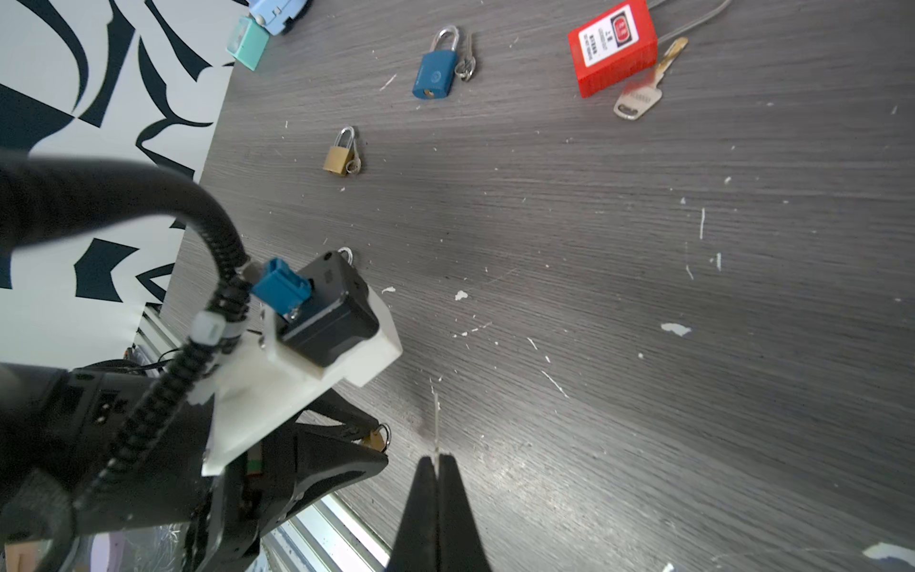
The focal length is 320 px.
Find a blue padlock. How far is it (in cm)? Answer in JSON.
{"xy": [436, 68], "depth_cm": 28.9}
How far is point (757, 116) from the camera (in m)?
0.17
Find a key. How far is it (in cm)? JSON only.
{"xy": [640, 96], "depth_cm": 20.5}
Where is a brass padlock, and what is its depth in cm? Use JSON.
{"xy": [341, 161], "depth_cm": 35.0}
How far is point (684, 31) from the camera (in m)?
0.20
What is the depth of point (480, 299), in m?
0.24
